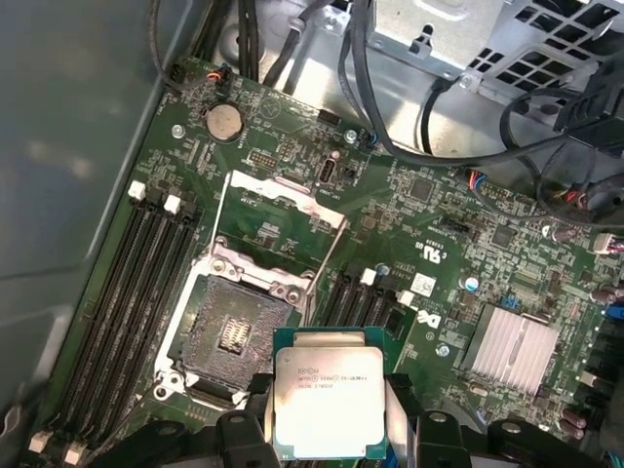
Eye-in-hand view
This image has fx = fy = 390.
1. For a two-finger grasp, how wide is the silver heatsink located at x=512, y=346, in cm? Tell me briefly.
About 4.6 centimeters, judging by the image.
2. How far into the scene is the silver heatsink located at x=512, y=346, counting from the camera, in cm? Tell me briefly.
Looks like 22.6 centimeters.
